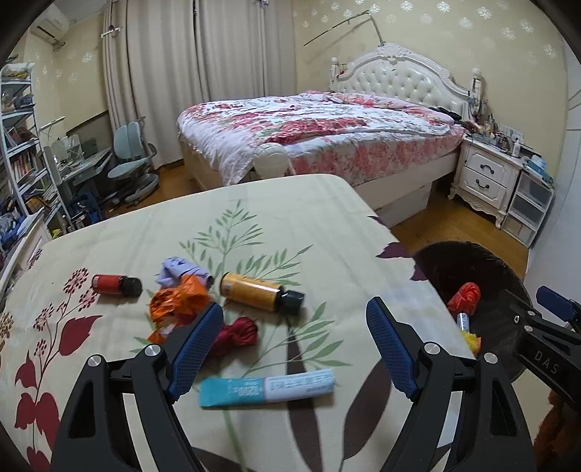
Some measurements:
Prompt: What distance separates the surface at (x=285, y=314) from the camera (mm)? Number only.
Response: 181

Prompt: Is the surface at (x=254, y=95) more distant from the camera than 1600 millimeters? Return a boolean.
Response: True

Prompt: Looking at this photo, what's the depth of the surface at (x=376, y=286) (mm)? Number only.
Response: 200

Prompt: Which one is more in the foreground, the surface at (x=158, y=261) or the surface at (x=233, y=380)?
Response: surface at (x=233, y=380)

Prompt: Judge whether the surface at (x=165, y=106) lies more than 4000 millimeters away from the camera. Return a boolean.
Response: False

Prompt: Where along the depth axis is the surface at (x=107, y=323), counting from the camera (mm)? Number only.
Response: 167

